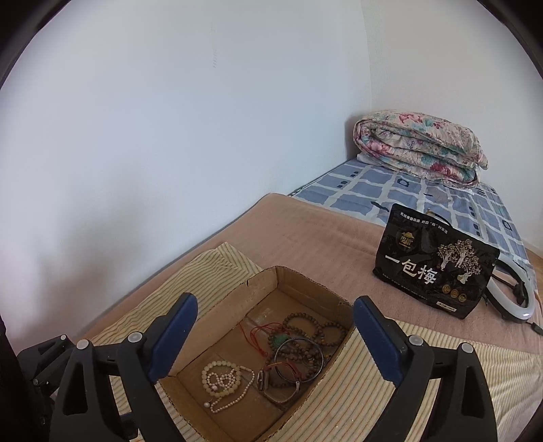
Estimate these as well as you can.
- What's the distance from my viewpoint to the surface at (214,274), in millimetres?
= 419
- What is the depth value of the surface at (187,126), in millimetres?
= 389
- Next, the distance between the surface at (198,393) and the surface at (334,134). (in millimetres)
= 1048
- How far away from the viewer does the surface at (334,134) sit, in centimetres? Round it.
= 88
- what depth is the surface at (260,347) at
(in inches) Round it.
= 11
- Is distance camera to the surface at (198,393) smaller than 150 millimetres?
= nope
